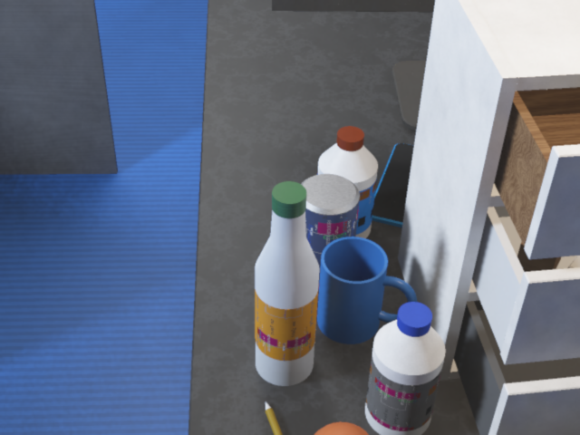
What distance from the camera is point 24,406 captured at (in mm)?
1616

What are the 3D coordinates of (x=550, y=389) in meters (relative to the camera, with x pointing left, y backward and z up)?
(-0.222, -0.757, -0.147)

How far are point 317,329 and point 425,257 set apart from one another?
0.461 feet

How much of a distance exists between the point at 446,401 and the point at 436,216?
0.613ft

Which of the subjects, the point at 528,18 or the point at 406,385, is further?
the point at 406,385

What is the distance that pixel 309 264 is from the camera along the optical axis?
2.636 ft

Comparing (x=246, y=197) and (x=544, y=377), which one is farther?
(x=246, y=197)

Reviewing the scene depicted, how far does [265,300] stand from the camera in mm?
821

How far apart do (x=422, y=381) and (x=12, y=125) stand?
1.471 m

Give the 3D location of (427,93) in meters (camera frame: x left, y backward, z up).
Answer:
(-0.134, -0.862, 0.120)

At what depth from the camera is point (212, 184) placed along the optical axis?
1127 mm

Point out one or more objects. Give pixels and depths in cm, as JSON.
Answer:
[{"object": "bottle", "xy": [404, 372], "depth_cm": 78.4}]

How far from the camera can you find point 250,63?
134.0 cm

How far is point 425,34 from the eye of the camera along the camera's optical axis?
55.74 inches

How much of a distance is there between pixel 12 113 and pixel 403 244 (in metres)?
1.266

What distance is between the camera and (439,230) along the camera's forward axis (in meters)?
0.857

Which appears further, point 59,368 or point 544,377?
point 59,368

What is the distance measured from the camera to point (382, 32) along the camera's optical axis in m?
1.419
